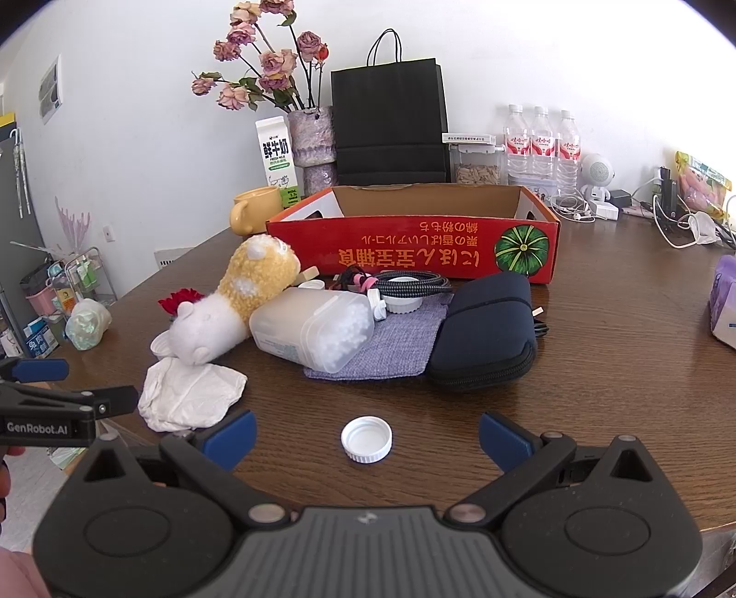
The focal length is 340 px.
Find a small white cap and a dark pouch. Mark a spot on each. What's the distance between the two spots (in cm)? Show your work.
Small white cap: at (366, 437), depth ≈ 19.7 cm
Dark pouch: at (486, 341), depth ≈ 20.8 cm
Gap in the image plane ≈ 9.4 cm
Depth gap = 20.8 - 19.7 = 1.1 cm
Straight-line distance = √(gap in the image plane² + depth gap²) = √(9.4² + 1.1²) = 9.5 cm
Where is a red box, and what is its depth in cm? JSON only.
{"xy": [456, 231], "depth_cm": 32.6}
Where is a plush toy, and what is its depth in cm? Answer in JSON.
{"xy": [208, 326], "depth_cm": 25.7}
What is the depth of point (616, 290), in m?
0.322
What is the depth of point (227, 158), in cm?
92.1
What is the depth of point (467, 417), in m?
0.209
